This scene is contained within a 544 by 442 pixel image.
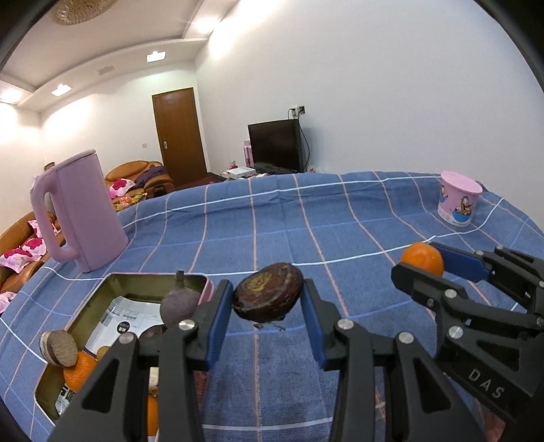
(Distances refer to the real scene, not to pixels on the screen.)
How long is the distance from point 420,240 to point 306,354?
0.248 metres

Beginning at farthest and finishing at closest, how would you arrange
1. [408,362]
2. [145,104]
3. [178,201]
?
[145,104], [178,201], [408,362]

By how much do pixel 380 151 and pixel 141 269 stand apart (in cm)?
128.2

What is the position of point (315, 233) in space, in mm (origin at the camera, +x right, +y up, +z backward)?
(78, -1, -320)

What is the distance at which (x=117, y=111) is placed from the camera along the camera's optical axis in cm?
271.0

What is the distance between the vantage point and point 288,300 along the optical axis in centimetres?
10.0

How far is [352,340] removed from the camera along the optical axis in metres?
0.066

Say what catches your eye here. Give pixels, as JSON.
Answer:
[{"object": "orange", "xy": [152, 415]}]

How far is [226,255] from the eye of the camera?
297 mm

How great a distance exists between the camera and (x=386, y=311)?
6.73 inches

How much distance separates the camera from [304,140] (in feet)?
5.189

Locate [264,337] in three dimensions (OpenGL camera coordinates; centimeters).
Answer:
(-0.2, -9.4, -17.1)

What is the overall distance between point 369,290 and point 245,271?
0.150 m

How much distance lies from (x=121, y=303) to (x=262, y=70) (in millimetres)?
2221

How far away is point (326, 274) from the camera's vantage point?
235mm

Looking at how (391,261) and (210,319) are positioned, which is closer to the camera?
(210,319)

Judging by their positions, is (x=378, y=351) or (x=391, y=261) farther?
(x=391, y=261)

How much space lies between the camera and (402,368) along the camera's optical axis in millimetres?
48
